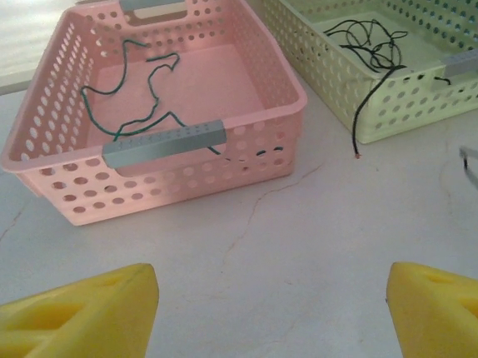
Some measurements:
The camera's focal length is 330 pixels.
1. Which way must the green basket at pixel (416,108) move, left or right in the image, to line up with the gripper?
Left.
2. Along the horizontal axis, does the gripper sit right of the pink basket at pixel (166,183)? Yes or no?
Yes.
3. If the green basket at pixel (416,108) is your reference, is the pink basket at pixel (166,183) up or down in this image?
Down.
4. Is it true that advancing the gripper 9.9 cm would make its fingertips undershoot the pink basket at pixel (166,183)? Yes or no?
Yes.
